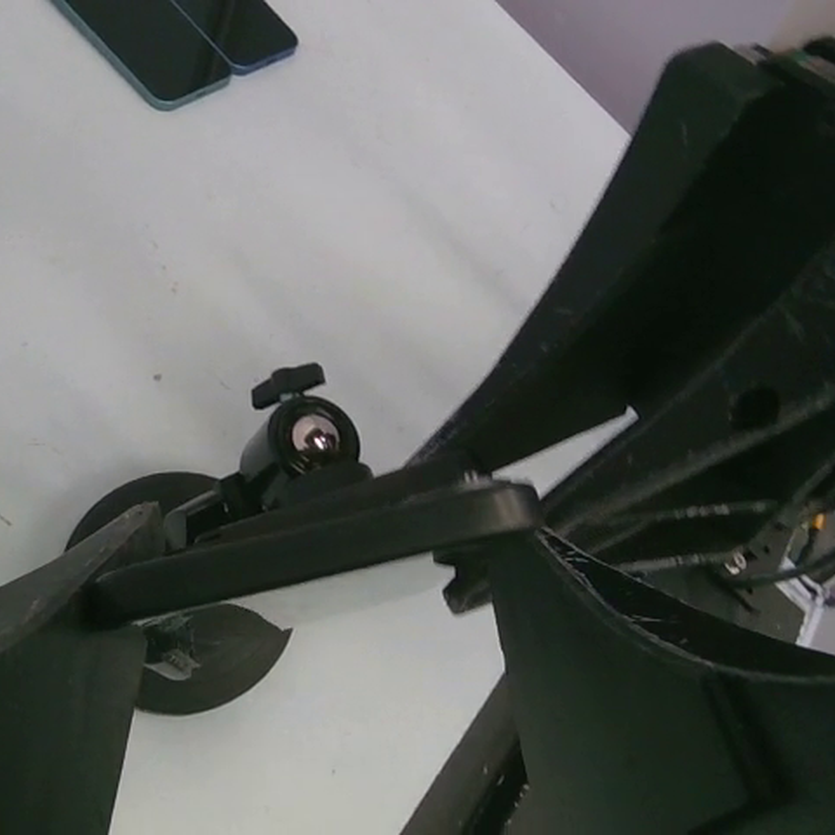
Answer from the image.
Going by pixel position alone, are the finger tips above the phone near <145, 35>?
No.
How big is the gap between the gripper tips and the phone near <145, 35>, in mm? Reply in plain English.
The distance from the fingertips to the phone near <145, 35> is 426 mm.
